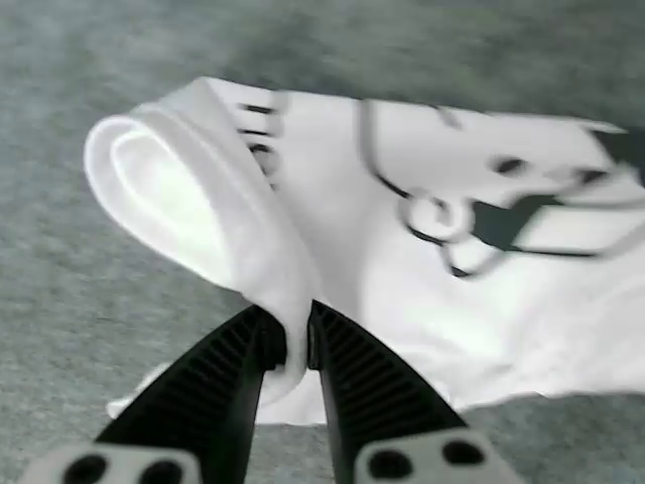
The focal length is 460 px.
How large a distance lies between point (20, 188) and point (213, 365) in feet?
0.335

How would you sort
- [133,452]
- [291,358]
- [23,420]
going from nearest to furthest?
[133,452] < [291,358] < [23,420]

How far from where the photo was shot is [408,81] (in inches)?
5.52

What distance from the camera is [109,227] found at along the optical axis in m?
0.162

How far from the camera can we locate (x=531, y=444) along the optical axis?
0.788 feet

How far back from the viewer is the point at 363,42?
13.4 centimetres

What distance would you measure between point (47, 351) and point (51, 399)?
3.1cm

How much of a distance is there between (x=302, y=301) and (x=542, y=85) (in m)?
0.100

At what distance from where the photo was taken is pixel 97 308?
181 mm

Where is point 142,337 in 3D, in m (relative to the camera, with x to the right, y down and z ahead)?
(-0.070, 0.042, 0.190)

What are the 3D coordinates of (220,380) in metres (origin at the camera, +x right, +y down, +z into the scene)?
(-0.019, 0.030, 0.095)

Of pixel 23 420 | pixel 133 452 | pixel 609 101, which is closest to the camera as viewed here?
pixel 133 452

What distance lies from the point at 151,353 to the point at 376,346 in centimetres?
12.4

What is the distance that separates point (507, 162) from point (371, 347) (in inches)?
3.01

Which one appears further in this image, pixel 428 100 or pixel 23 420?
pixel 23 420

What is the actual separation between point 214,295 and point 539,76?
13.6 centimetres

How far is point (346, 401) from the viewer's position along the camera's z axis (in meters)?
0.090

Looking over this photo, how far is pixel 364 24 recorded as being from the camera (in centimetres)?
13.2

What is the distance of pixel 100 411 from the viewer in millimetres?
214

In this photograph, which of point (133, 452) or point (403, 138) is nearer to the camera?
point (133, 452)

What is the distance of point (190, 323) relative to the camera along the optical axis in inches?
7.36

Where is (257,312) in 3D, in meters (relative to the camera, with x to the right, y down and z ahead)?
(-0.014, 0.020, 0.124)
